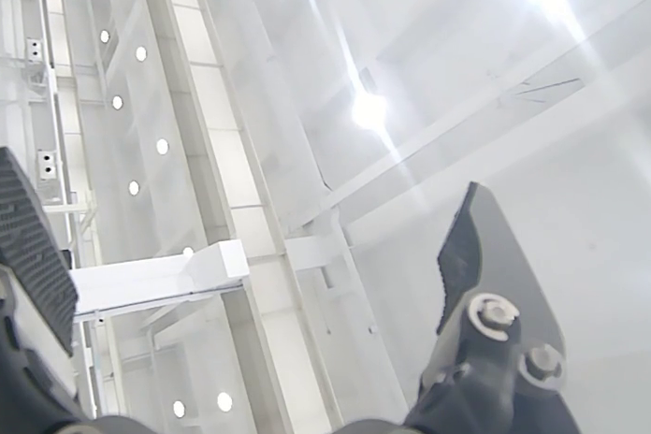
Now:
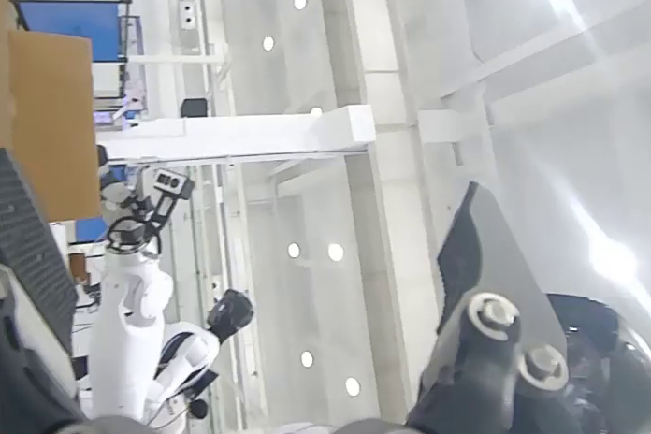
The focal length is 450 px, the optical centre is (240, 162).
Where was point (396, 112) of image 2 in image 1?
[264, 244]
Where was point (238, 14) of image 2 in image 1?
[101, 161]
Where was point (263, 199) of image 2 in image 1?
[139, 355]
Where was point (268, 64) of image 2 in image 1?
[135, 208]
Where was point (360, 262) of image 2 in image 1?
[251, 407]
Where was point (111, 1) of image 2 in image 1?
out of view
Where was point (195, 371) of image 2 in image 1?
out of view
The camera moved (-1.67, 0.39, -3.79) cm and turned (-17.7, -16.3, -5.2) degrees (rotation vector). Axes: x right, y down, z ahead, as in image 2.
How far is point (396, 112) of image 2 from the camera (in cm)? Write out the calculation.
In image 1: (264, 244)
Lens distortion: small
Corrected for the turn = (264, 244) rotated by (17.7, 16.3, 5.2) degrees = (396, 112)
Disparity in x = 396 - 396 = 0 px, too small to triangulate
Depth ~ 556.8 cm
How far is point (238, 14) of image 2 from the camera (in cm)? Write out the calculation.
In image 1: (101, 161)
Lens distortion: small
Corrected for the turn = (101, 161) rotated by (17.7, 16.3, 5.2) degrees = (237, 13)
Disparity in x = 237 - 238 = -1 px, too small to triangulate
Depth ~ 723.4 cm
